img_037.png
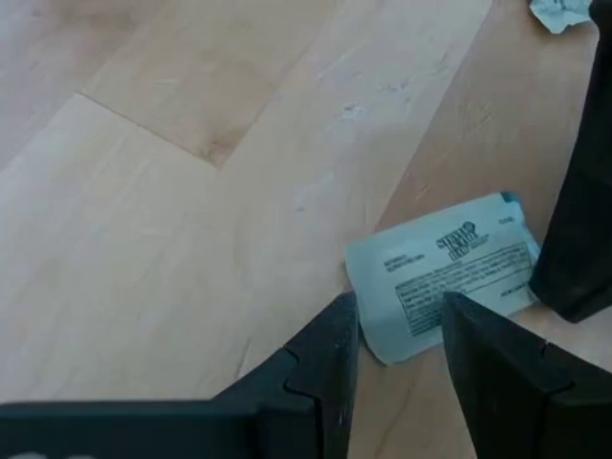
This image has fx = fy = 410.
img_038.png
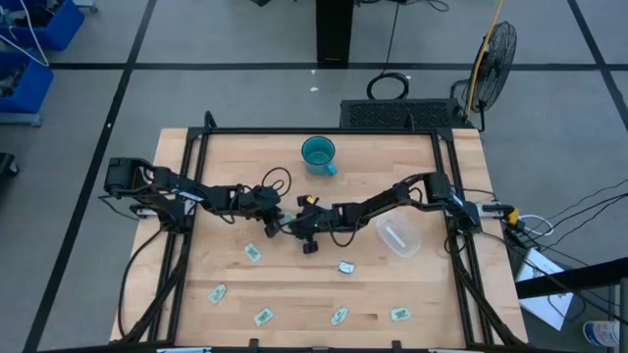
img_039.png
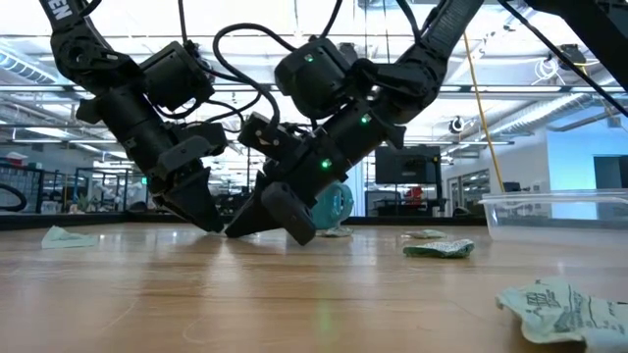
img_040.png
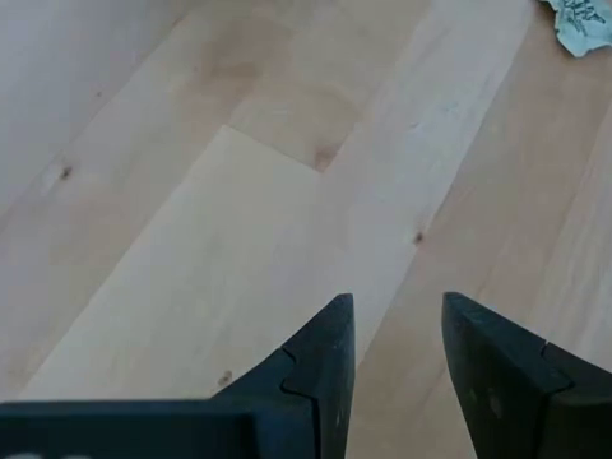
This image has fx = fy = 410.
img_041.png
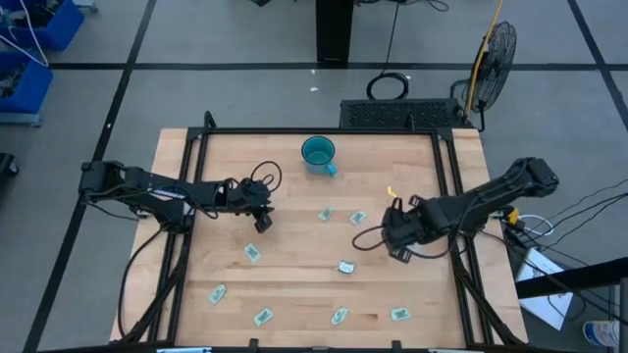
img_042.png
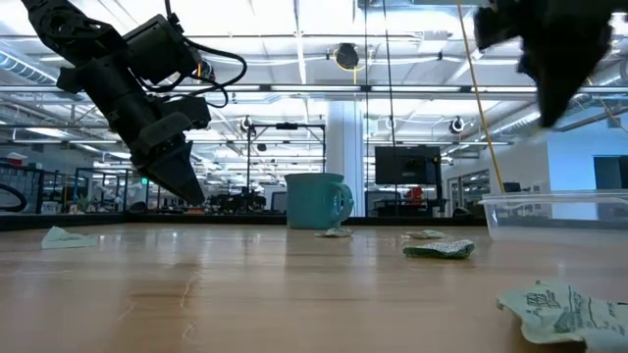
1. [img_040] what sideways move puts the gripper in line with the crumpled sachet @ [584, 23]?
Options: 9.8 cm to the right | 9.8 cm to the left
9.8 cm to the right
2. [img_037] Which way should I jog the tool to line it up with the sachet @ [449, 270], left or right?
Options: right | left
right
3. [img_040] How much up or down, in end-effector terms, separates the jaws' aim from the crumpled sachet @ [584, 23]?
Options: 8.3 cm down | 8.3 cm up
8.3 cm up
